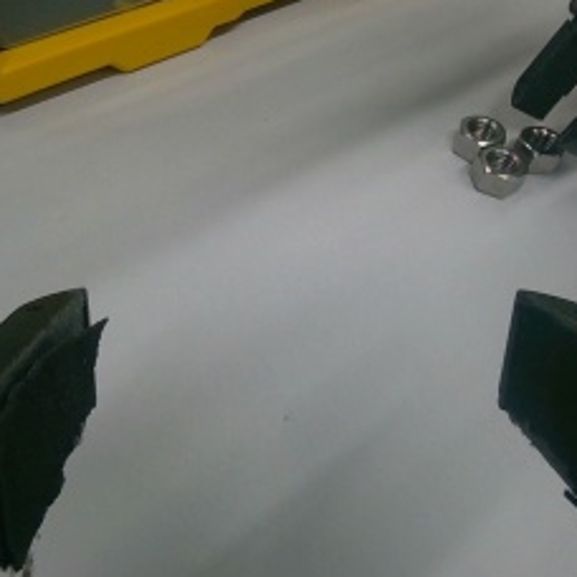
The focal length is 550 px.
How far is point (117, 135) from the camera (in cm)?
26.6
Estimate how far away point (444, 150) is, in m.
0.269
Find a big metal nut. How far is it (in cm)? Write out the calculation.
Pixel: (540, 150)
Opposite edges: (514, 150), (560, 150)
Apparent size = 560 - 514 = 46 px
True size ≈ 2.1 cm
Depth = focal length × true size / apparent size = 550 × 2.1 / 46 = 25.1 cm
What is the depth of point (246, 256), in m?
0.225
